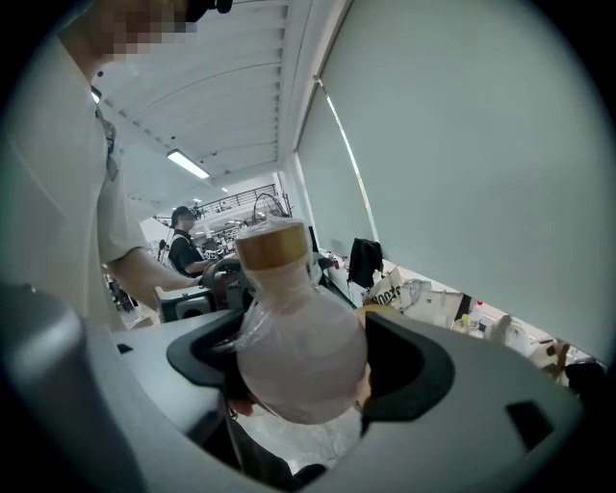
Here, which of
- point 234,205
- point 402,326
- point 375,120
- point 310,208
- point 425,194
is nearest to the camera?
point 402,326

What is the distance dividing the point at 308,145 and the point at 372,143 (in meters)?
1.51

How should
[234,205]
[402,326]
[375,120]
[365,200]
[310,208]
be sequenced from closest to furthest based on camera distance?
[402,326], [375,120], [365,200], [310,208], [234,205]

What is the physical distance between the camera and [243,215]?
4.43 metres

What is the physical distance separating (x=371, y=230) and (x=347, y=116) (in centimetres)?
106.1

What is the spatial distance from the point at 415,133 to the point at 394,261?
0.94 metres

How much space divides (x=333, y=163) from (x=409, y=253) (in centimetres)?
128.1

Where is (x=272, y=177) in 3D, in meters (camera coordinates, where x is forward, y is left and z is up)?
(4.416, 1.066, 2.089)

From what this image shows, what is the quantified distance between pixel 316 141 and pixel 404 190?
1.52m

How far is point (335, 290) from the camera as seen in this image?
89.85 inches

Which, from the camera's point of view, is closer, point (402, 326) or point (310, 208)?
point (402, 326)

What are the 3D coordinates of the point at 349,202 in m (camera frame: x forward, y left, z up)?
(1.542, -0.482, 0.440)

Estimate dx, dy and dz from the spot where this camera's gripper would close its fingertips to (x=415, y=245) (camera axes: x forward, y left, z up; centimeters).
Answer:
(73.8, -73.7, 3.7)

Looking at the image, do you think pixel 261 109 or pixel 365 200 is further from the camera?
pixel 261 109

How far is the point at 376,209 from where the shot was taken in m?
1.14

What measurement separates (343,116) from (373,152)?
0.52m

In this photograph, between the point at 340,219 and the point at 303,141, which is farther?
the point at 303,141

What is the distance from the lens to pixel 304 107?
4.953 ft

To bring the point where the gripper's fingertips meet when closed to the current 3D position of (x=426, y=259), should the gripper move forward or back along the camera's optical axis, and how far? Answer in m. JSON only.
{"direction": "forward", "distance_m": 0.664}

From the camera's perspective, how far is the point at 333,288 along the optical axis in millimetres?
2361

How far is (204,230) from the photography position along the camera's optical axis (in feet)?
13.94

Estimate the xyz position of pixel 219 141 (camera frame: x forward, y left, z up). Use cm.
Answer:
(213.5, 158.0, 186.6)

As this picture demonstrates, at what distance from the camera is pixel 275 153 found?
11.278 ft

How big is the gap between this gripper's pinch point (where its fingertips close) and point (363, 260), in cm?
134.7

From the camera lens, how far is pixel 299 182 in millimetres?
3079

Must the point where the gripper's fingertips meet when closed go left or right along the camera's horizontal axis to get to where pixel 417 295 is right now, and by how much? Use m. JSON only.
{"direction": "right", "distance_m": 0.668}

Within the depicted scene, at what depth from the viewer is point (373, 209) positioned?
3.865ft
